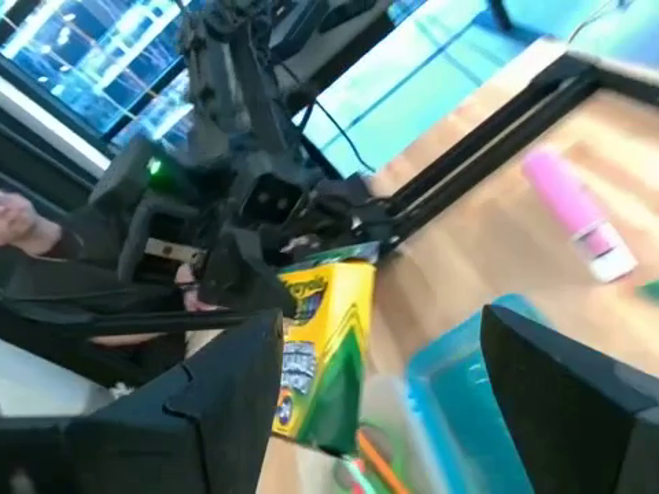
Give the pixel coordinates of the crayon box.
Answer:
[316, 349]

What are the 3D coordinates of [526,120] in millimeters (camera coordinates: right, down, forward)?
(252, -163, 559)

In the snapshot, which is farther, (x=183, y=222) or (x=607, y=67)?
(x=607, y=67)

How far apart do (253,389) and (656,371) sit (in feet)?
1.19

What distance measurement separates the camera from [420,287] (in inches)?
20.56

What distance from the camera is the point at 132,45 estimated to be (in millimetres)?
3000

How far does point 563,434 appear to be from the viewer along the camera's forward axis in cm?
7.2

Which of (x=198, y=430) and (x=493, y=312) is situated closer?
(x=198, y=430)

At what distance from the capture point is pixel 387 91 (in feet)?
9.47

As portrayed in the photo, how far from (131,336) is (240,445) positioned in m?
0.60

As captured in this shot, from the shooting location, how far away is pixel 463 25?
2.77 meters

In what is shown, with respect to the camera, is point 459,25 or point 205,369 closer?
point 205,369

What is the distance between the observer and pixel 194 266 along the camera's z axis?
0.32 m

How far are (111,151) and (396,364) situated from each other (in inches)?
132.43

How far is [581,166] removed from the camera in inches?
18.87

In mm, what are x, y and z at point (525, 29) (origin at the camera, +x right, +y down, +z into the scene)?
(1029, -1144, 2289)

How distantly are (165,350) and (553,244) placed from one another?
21.14 inches

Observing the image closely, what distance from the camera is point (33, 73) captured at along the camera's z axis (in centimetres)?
301.8
